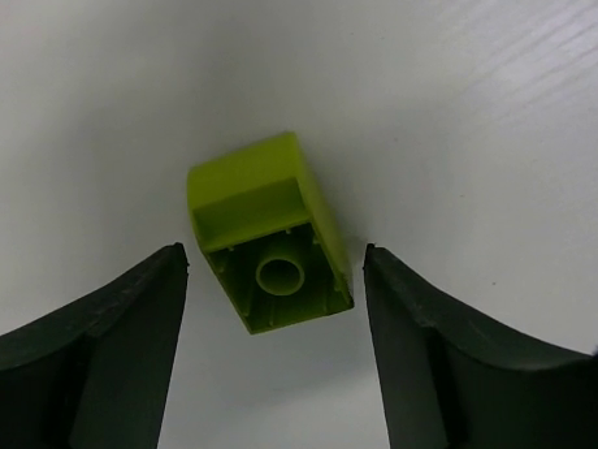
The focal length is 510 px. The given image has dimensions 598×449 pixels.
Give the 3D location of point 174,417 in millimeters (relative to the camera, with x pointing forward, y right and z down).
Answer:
(206, -49, 76)

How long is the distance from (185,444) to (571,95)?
190 millimetres

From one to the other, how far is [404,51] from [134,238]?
0.325ft

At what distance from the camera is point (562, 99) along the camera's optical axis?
0.131m

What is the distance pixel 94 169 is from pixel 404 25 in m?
0.096

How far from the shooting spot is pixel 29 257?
16.8 centimetres

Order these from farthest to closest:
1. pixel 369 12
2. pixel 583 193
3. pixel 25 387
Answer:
1. pixel 583 193
2. pixel 369 12
3. pixel 25 387

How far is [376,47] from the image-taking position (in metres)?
0.126

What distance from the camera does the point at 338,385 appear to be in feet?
0.627

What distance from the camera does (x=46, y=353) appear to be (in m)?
0.073

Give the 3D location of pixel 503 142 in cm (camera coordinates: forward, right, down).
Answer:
(13.8, 5.6, -2.2)

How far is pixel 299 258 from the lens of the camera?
5.42 inches

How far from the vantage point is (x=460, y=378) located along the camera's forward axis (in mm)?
65

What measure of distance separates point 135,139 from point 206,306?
0.062 m

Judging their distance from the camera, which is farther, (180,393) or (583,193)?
(180,393)

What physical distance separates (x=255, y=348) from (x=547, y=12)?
137mm

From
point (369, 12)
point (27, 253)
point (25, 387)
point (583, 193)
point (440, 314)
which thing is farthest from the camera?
point (27, 253)

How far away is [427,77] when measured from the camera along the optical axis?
0.130 metres

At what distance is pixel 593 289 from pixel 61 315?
0.153 m

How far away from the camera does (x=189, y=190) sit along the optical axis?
0.138m

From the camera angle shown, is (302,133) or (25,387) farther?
(302,133)

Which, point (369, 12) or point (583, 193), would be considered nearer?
point (369, 12)

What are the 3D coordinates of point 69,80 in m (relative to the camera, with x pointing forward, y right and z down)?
(0.135, -0.062, -0.039)
